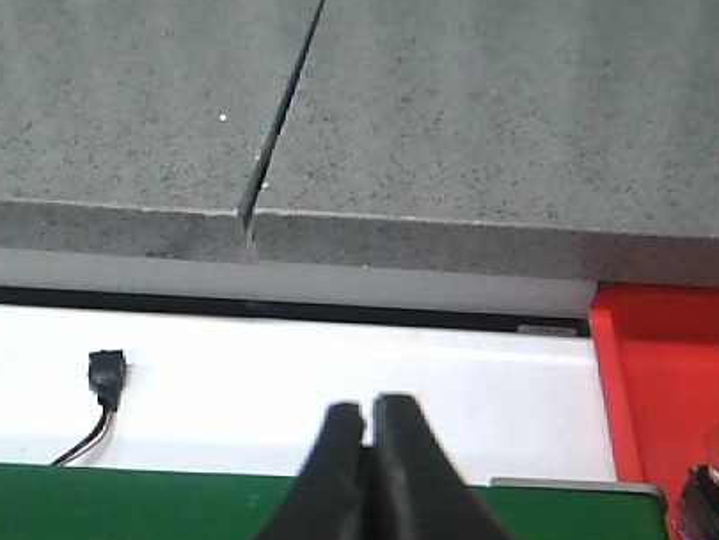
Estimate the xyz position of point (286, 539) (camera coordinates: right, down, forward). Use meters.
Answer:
(-0.007, 0.025, 0.082)

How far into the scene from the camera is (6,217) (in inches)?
21.29

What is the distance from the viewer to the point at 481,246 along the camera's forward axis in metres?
0.52

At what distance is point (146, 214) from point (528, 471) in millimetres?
268

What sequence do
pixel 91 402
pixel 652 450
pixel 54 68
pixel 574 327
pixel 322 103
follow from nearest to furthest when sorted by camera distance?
pixel 652 450 < pixel 91 402 < pixel 574 327 < pixel 322 103 < pixel 54 68

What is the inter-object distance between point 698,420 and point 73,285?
0.41 m

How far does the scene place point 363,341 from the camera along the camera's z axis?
0.57m

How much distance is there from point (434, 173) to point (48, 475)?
284mm

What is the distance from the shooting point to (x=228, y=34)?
709mm

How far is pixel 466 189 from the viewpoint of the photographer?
21.18 inches

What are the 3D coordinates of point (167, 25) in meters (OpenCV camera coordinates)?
(-0.159, -0.203, 0.721)

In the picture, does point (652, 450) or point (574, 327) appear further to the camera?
point (574, 327)

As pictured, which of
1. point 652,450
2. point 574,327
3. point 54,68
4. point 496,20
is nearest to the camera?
point 652,450

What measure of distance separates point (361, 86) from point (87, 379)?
281 mm

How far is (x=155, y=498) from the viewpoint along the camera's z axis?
15.69 inches

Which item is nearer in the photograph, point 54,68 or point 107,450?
point 107,450

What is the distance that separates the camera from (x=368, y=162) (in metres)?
0.56

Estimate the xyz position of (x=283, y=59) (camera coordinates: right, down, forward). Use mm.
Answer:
(-60, -164, 676)

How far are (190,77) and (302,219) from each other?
0.20 meters

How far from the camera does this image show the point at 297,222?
524 millimetres

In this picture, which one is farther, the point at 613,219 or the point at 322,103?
the point at 322,103

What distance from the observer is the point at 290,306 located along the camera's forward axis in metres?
0.59

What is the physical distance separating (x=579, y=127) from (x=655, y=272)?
0.415 ft
